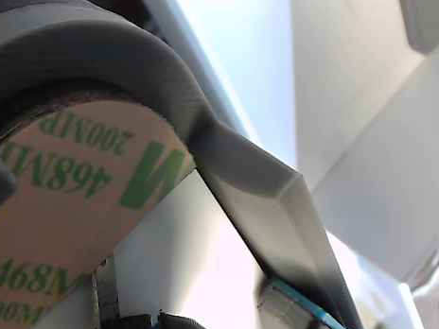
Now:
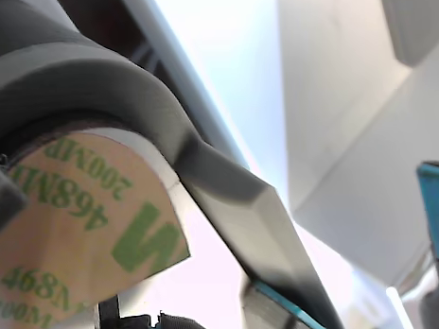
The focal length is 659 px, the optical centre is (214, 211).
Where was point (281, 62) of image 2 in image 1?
[293, 44]
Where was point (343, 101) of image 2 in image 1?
[355, 87]
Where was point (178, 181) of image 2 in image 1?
[192, 165]
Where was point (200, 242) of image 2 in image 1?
[212, 236]
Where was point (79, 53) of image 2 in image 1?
[81, 15]
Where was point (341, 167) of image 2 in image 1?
[351, 156]
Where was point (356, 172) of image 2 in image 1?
[367, 161]
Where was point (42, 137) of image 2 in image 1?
[36, 110]
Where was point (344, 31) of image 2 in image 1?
[358, 14]
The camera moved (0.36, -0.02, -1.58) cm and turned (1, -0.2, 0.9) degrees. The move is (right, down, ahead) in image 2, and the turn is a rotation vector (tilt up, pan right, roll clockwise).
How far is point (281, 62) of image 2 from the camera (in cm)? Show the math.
In image 1: (293, 44)
Lens distortion: too large to triangulate
Estimated depth ≈ 29.3 cm
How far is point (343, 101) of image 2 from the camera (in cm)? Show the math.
In image 1: (355, 87)
Lens distortion: too large to triangulate
Estimated depth ≈ 34.0 cm
